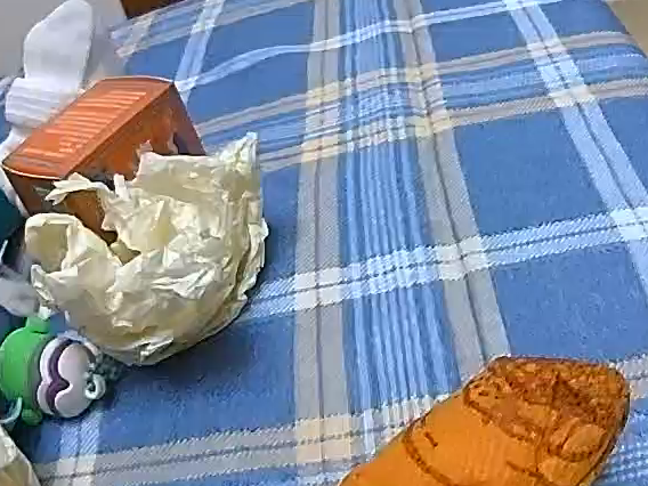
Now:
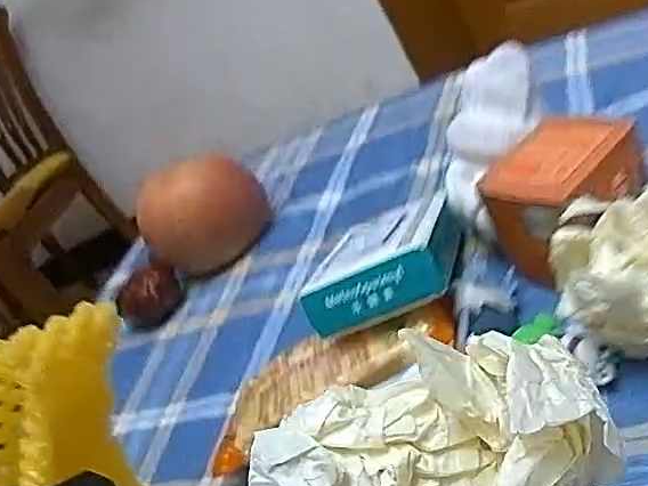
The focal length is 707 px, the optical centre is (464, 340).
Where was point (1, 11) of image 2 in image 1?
out of view
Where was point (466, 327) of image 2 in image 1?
out of view
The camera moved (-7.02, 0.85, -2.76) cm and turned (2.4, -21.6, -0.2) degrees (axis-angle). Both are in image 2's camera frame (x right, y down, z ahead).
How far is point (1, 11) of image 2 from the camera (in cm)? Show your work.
In image 1: out of view, so can't triangulate
Depth ≈ 143.7 cm
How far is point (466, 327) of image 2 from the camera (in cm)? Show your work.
In image 1: out of view, so can't triangulate
Depth ≈ 24.0 cm
